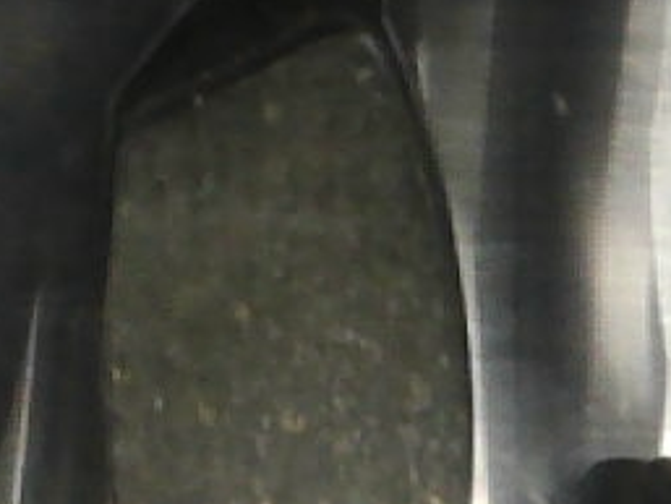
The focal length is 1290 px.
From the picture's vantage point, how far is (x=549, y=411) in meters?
0.134

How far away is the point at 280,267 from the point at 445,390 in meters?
0.019

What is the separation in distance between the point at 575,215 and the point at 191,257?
0.039 m

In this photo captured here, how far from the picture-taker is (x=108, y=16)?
12.1cm

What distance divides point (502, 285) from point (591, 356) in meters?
0.013

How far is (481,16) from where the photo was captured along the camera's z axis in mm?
123

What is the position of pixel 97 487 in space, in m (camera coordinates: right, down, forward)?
(-0.026, 0.026, 0.142)

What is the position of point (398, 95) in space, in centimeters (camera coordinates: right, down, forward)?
(0.6, -1.4, 11.7)

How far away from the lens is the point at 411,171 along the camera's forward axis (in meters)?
0.118

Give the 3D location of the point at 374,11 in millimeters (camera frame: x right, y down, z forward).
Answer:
(4, -24, 126)

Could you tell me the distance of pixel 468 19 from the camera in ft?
0.402

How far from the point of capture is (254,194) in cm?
11.7

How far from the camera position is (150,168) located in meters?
0.117

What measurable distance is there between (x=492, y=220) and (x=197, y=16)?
3.5 centimetres

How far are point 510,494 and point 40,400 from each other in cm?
5.1

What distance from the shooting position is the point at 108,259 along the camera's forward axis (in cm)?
12.3

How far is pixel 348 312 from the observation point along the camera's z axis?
11.8cm

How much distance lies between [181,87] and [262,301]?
0.069 ft
